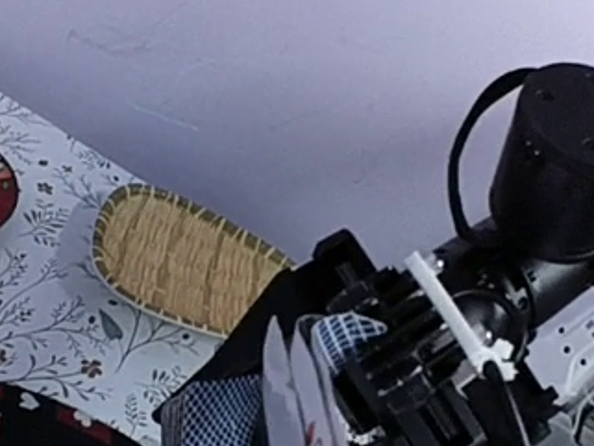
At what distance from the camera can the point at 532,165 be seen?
0.215 m

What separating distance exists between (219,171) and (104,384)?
1.111 ft

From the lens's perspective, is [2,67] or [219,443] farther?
[2,67]

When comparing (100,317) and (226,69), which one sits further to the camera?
(226,69)

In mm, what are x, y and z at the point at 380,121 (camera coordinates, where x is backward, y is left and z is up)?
(-680, -91, 112)

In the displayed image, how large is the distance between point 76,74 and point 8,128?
12.1 cm

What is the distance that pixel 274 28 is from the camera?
646mm

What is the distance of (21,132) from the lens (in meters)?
0.623

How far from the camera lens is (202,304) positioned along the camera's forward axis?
0.572 meters

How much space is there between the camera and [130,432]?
1.442 ft

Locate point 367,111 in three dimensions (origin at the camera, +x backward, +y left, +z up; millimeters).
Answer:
(-677, -76, 121)

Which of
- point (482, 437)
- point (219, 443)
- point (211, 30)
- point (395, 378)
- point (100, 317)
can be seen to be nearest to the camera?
point (395, 378)

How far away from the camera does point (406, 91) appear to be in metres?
0.660

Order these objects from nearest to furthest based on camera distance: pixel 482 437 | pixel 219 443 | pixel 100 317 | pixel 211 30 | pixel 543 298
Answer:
pixel 219 443, pixel 482 437, pixel 543 298, pixel 100 317, pixel 211 30

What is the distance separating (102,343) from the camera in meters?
0.487

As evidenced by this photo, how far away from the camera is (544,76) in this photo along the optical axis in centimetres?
22.3

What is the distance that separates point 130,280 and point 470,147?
393mm

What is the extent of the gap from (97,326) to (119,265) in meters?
0.063

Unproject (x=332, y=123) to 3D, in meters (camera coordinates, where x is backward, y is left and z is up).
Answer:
(-0.690, -0.039, 0.110)

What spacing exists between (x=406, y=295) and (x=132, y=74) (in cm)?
60.3

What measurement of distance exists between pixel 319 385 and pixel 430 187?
2.046 feet

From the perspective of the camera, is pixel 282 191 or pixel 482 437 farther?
pixel 282 191

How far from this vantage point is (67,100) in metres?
0.719
